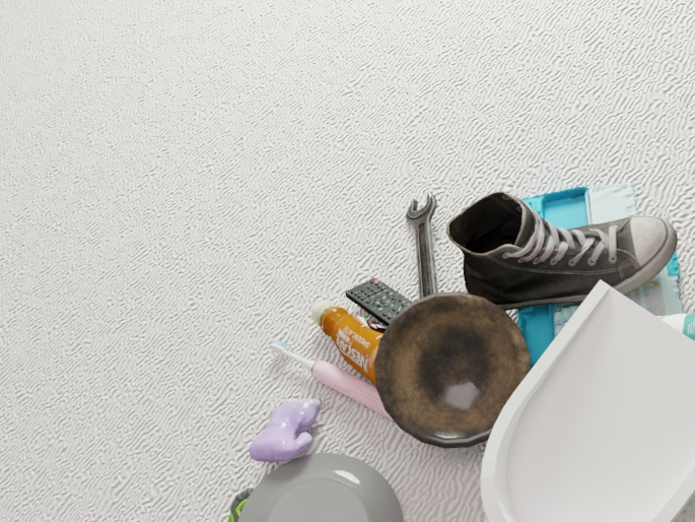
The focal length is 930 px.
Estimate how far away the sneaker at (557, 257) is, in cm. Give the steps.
Edges: (448, 229), (667, 264)
Real size across the view ≈ 23.3 cm
Apparent size = √((667 - 448)² + (264 - 229)²) = 222 px
Depth = focal length · real size / apparent size = 930 · 23.3 / 222 = 97.6 cm
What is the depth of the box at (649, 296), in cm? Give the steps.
Edges: (535, 195), (535, 361)
Real size across the view ≈ 18.5 cm
Apparent size = 361 - 195 = 166 px
Depth = focal length · real size / apparent size = 930 · 18.5 / 166 = 103.6 cm
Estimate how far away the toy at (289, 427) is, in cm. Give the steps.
Edges: (312, 398), (270, 462)
Real size across the view ≈ 8.7 cm
Apparent size = √((312 - 270)² + (462 - 398)²) = 77 px
Depth = focal length · real size / apparent size = 930 · 8.7 / 77 = 105.1 cm
